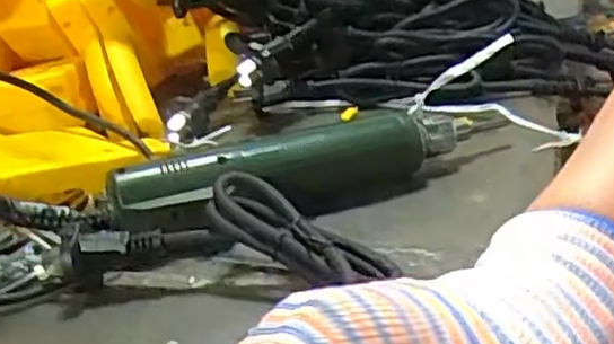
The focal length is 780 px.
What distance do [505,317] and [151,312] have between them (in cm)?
21.8

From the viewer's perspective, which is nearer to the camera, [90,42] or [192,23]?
[90,42]

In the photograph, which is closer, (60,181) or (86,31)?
(60,181)

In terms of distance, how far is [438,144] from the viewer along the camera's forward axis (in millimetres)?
485

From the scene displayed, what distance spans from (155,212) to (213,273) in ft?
0.151

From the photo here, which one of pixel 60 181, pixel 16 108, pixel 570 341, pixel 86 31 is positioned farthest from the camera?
pixel 86 31

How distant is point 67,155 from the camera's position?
461 millimetres

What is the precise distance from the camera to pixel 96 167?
1.480 ft

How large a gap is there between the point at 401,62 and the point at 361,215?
19.2cm

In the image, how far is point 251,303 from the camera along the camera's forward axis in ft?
1.199

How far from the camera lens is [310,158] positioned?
1.452 feet

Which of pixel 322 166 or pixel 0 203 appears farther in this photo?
pixel 322 166

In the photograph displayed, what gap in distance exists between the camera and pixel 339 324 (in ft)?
0.563

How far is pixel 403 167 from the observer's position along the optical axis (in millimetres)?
458

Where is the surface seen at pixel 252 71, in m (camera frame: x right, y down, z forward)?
(-0.039, -0.072, 0.557)

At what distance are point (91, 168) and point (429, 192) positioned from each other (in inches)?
7.78

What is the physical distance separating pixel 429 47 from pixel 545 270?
0.400 meters

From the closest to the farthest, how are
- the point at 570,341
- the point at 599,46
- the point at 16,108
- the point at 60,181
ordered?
the point at 570,341 → the point at 60,181 → the point at 16,108 → the point at 599,46

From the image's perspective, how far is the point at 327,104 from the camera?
0.598 m

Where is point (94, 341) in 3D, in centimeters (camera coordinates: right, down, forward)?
(-9.6, 7.7, 35.4)

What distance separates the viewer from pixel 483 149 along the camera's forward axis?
0.499 metres

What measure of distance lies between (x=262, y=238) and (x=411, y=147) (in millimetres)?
129

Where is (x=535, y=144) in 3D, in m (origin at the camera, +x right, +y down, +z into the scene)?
(0.148, -0.018, 0.501)
